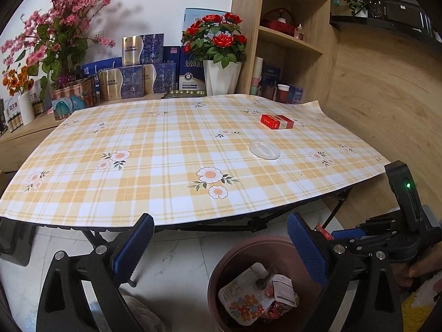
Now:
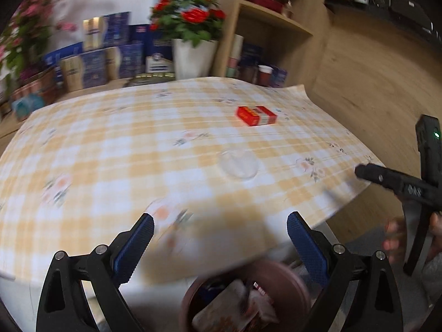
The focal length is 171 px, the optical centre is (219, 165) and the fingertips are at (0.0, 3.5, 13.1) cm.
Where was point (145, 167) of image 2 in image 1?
[194, 148]
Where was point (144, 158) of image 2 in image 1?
[192, 143]
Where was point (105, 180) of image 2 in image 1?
[161, 154]
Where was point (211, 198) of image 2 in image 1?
[246, 168]
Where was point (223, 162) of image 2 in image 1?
[253, 148]
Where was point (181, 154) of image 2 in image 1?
[221, 142]
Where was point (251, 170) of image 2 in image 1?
[275, 154]
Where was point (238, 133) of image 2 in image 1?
[263, 132]
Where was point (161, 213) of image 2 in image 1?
[209, 174]
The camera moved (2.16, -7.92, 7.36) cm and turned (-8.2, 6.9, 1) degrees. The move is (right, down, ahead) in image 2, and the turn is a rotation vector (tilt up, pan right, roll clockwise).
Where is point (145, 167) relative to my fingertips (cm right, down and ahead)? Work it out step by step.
Match in image 1: (194, 148)
Lens distortion: small
Without the rotation = (194, 148) rotated by (8.2, -6.9, -1) degrees = (171, 123)
Parallax in y = 123 - 167 = -44 px
Pixels from centre = 123 - 165 = -42 px
Depth = (focal length * move down - pixels from centre * move ahead) / parallax = (171 * (-7.92) - (-42) * 7.36) / (-44) = (-1354.32 - (-309.12)) / (-44) = -1045.2 / (-44) = 23.8 cm
Right of the camera: about -11.0 cm
Down from the camera: about 0.3 cm
Offset = (right, down, depth) - fingertips = (-11.0, 0.3, 23.8) - (0.0, 3.5, 13.1) = (-11.0, -3.2, 10.7) cm
Between the fingers? no
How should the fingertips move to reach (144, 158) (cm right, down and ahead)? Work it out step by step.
Match in image 1: (192, 143)
Lens distortion: small
Without the rotation = (192, 143) rotated by (8.2, -6.9, -1) degrees = (169, 117)
Parallax in y = 117 - 158 = -41 px
Pixels from centre = 117 - 165 = -48 px
Depth = (focal length * move down - pixels from centre * move ahead) / parallax = (171 * (-7.92) - (-48) * 7.36) / (-41) = (-1354.32 - (-353.28)) / (-41) = -1001.04 / (-41) = 24.4 cm
Right of the camera: about -11.5 cm
Down from the camera: about -1.0 cm
Offset = (right, down, depth) - fingertips = (-11.5, -1.0, 24.4) - (0.0, 3.5, 13.1) = (-11.5, -4.5, 11.3) cm
Between the fingers? no
